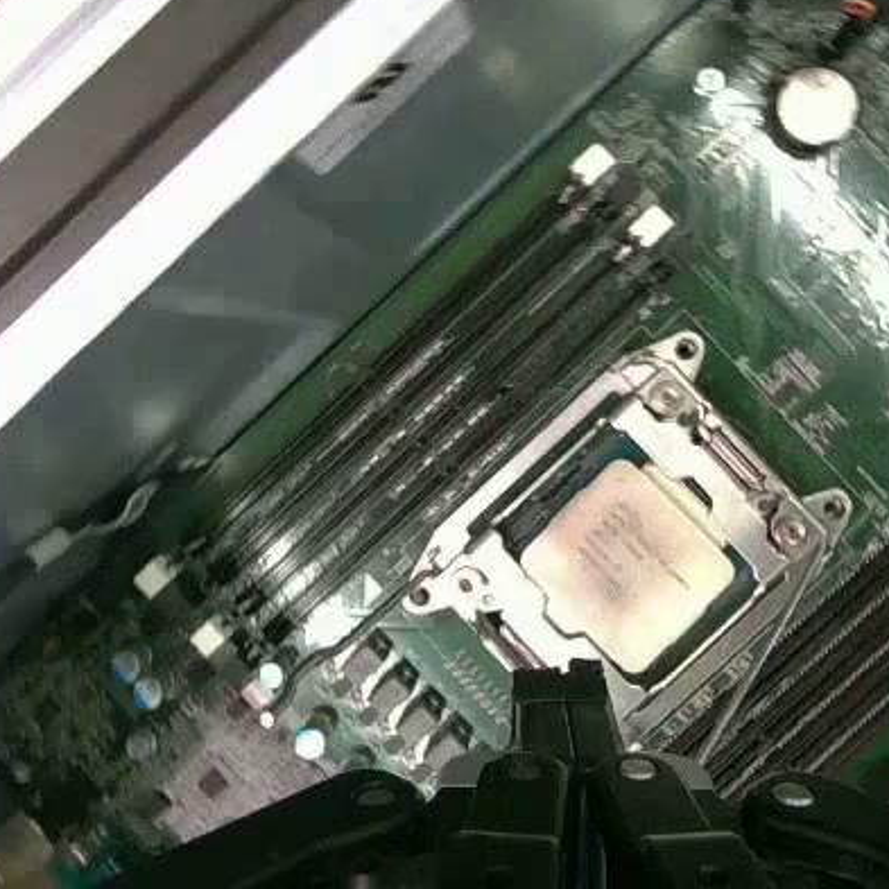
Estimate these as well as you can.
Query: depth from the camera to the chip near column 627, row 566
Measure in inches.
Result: 9 in.
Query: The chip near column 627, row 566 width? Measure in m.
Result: I'd put it at 0.04 m.
